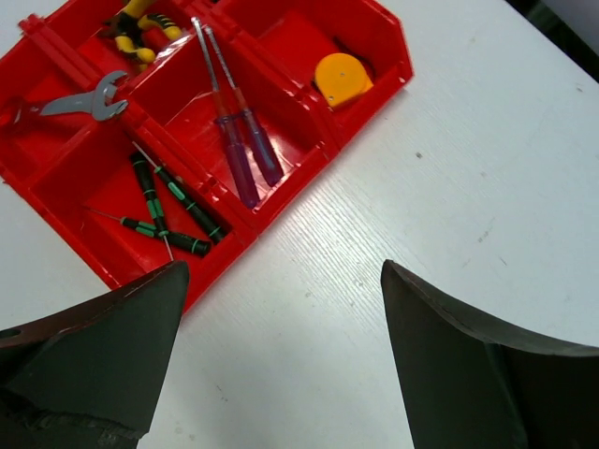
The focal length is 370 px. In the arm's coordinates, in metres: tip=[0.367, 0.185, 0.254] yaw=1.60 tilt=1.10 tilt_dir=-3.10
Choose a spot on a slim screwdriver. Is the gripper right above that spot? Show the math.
Slim screwdriver: at (263, 150)
Going straight down, the gripper lands at: (296, 294)
Offset right in the picture: about -0.035 m
Offset up in the picture: about 0.144 m
Picture right, in the arm's axes = (cos(yaw), sin(yaw)) = (cos(1.60), sin(1.60)) = (-0.029, 1.000)
Picture up, in the arm's axes = (-sin(yaw), cos(yaw)) = (-1.000, -0.029)
Move = offset right * picture right + offset up * picture up = -0.035 * (-0.029, 1.000) + 0.144 * (-1.000, -0.029) = (-0.143, -0.039) m
Goal = tip + move = (0.367, 0.185) + (-0.143, -0.039) = (0.224, 0.146) m
Length of the move = sqrt((-0.143)^2 + (-0.039)^2) = 0.148 m
Lined up (within 0.02 m)? 0.148 >= 0.02, so no
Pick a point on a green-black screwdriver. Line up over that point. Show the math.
Green-black screwdriver: at (180, 240)
Going straight down, the gripper lands at: (296, 294)
Offset right in the picture: about -0.121 m
Offset up in the picture: about 0.053 m
Picture right, in the arm's axes = (cos(yaw), sin(yaw)) = (cos(1.60), sin(1.60)) = (-0.029, 1.000)
Picture up, in the arm's axes = (-sin(yaw), cos(yaw)) = (-1.000, -0.029)
Move = offset right * picture right + offset up * picture up = -0.121 * (-0.029, 1.000) + 0.053 * (-1.000, -0.029) = (-0.049, -0.123) m
Goal = tip + move = (0.367, 0.185) + (-0.049, -0.123) = (0.318, 0.062) m
Length of the move = sqrt((-0.049)^2 + (-0.123)^2) = 0.132 m
Already lined up (within 0.02 m)? 0.132 >= 0.02, so no
